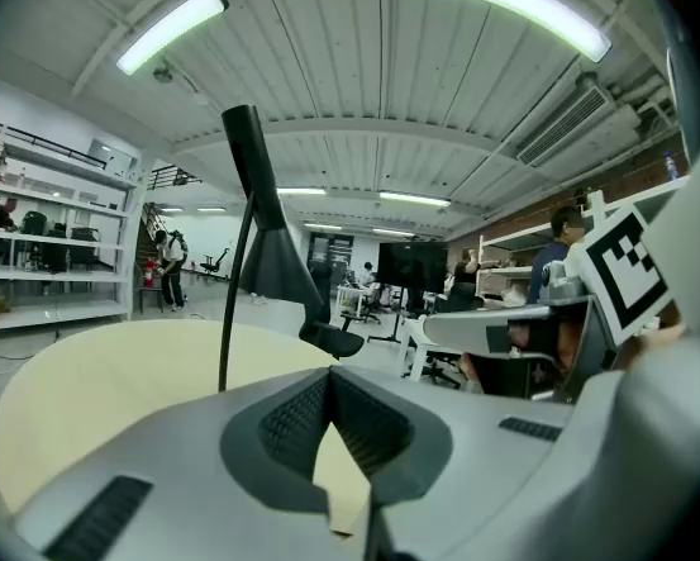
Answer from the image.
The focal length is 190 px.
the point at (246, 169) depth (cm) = 20.0
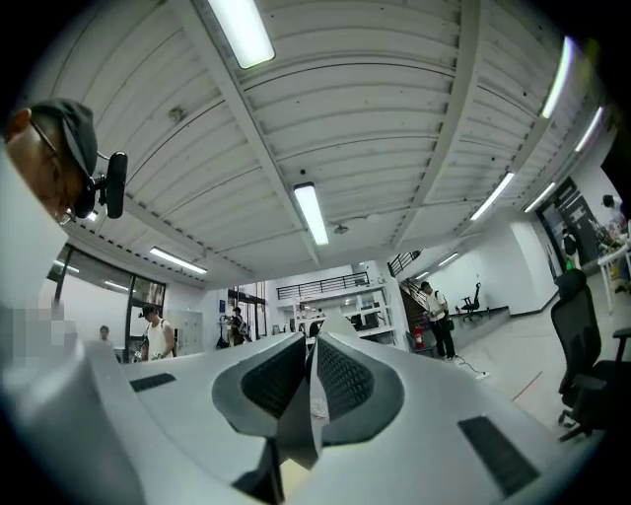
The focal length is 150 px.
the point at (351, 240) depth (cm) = 324.9
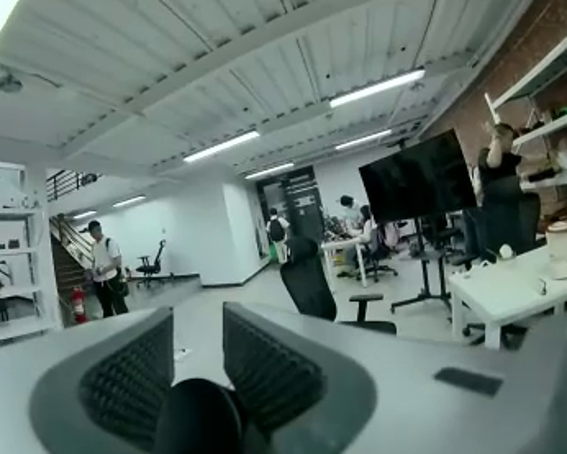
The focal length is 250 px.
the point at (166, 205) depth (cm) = 528.2
